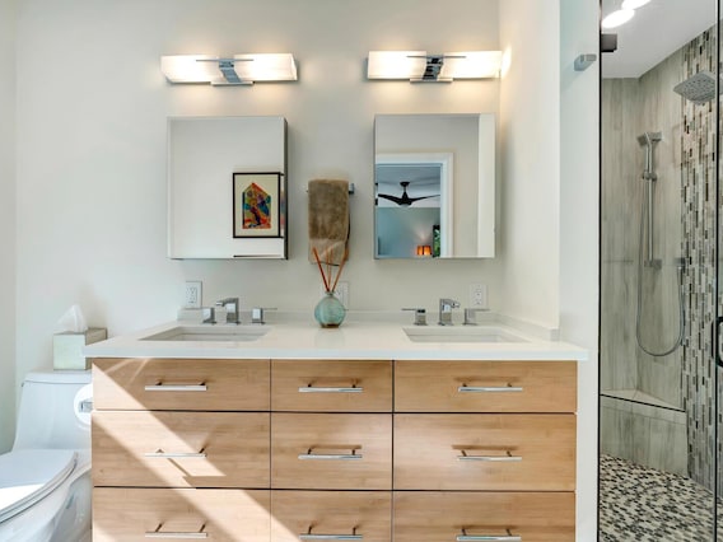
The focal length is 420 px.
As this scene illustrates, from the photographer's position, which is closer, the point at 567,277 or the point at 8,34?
the point at 567,277

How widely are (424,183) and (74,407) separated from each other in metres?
1.72

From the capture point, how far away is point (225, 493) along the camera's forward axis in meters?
1.25

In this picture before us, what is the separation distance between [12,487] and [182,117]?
149 cm

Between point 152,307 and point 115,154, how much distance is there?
2.37 ft

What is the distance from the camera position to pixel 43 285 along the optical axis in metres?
1.96

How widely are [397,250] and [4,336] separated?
1.81 metres

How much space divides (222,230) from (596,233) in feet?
4.85

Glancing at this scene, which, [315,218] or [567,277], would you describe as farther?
[315,218]

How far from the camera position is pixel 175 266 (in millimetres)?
1961

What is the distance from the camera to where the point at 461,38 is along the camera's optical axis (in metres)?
1.93

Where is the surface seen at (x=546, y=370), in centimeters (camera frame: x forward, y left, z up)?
(124, -54, -29)

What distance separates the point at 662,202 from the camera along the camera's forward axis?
1.29 meters

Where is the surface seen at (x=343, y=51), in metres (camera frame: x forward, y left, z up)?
(1.93, 0.08, 1.00)

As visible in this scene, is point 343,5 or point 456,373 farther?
point 343,5

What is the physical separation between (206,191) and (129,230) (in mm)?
426

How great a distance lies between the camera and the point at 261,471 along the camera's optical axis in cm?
125

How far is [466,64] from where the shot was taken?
186cm

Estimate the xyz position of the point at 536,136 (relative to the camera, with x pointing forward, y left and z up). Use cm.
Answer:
(156, -64, 49)

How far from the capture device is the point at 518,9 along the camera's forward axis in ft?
5.55

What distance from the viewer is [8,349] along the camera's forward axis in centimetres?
192
